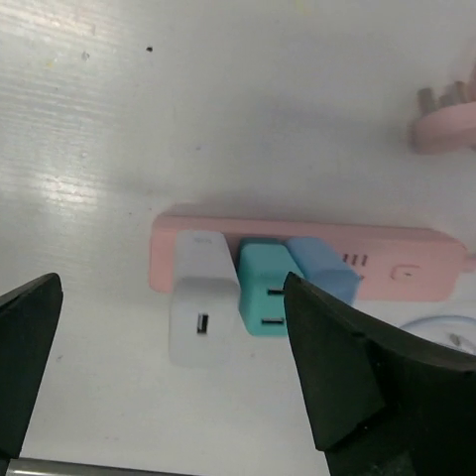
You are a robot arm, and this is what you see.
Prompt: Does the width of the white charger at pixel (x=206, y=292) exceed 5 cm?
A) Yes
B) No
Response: B) No

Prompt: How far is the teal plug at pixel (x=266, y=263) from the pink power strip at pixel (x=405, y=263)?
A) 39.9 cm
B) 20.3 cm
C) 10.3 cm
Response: C) 10.3 cm

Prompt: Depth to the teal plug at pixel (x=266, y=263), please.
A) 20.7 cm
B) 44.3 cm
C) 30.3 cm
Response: A) 20.7 cm

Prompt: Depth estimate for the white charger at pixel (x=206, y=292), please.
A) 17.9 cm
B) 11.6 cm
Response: A) 17.9 cm

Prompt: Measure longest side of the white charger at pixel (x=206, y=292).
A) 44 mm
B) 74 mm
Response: B) 74 mm

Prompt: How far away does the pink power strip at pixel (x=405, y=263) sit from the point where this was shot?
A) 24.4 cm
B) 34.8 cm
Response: A) 24.4 cm

